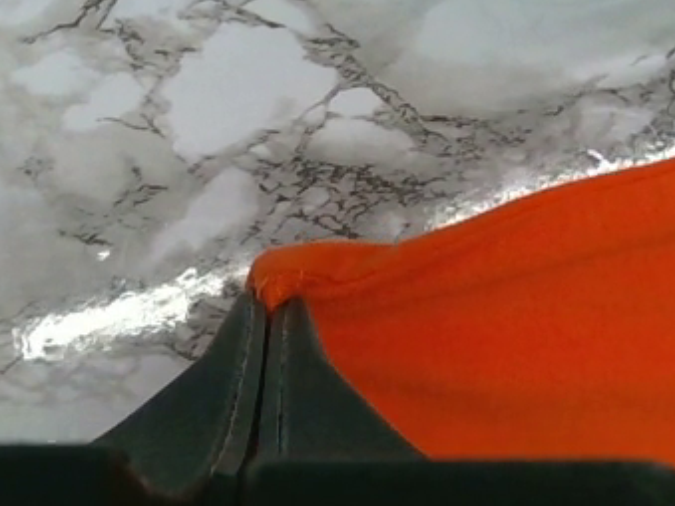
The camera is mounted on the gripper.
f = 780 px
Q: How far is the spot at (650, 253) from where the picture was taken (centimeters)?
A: about 25.0 centimeters
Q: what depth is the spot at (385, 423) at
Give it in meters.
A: about 0.088 meters
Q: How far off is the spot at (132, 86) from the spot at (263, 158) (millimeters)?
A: about 49 millimeters
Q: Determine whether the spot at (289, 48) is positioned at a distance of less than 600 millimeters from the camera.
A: yes
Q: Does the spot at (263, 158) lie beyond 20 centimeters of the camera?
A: yes
